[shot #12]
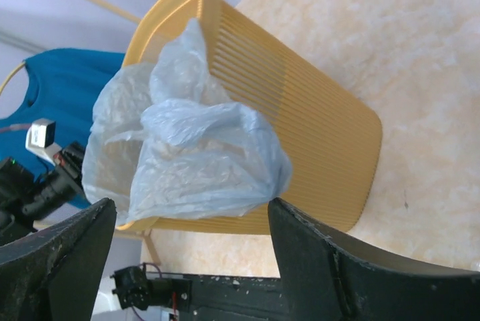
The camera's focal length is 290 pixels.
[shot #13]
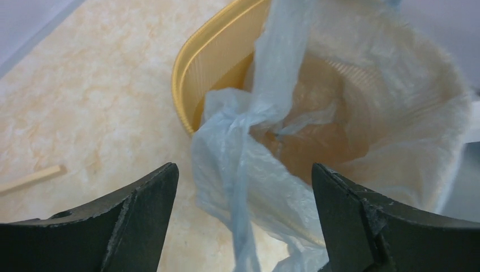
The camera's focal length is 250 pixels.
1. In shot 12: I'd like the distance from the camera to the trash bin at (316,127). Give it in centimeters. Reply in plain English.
The depth of the trash bin at (316,127) is 30.0 centimetres.
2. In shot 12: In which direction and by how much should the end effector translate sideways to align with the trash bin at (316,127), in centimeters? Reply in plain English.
In the left-right direction, the trash bin at (316,127) is displaced from the claw by 12.7 centimetres right.
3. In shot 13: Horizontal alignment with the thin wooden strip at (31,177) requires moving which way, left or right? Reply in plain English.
Compared with the jaws, the thin wooden strip at (31,177) is off to the left.
